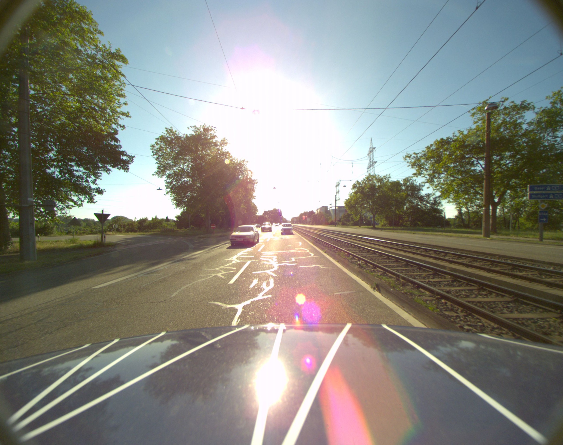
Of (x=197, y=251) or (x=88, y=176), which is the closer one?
(x=197, y=251)

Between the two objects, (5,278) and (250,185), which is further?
(250,185)

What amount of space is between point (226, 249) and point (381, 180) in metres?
46.6

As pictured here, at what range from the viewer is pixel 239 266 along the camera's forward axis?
7.85 m

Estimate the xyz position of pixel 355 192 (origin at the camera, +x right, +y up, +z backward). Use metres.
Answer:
(18.25, 7.97, -49.23)

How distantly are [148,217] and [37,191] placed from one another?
161ft

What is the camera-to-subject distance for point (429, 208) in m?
59.2

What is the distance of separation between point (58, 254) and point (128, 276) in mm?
11896

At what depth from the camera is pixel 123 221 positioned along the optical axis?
162 ft

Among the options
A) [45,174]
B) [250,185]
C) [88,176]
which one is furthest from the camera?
[250,185]

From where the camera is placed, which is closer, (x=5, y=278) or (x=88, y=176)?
(x=5, y=278)

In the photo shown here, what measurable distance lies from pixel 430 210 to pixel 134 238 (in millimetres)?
72876

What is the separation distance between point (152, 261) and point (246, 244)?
224 inches

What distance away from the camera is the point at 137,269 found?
309 inches

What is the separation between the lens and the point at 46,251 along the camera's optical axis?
14.7 meters

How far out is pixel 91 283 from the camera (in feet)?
20.1

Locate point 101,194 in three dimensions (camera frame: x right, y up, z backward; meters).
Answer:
(-16.90, 2.86, -18.47)

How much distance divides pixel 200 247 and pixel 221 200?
22468mm

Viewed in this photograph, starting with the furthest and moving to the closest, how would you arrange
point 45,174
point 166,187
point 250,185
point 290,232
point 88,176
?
point 250,185
point 166,187
point 290,232
point 88,176
point 45,174

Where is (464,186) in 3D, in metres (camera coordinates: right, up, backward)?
(20.10, 4.24, -21.84)

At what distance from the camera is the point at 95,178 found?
17273mm

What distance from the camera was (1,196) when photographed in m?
12.8

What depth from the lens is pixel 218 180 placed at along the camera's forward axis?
2961 centimetres
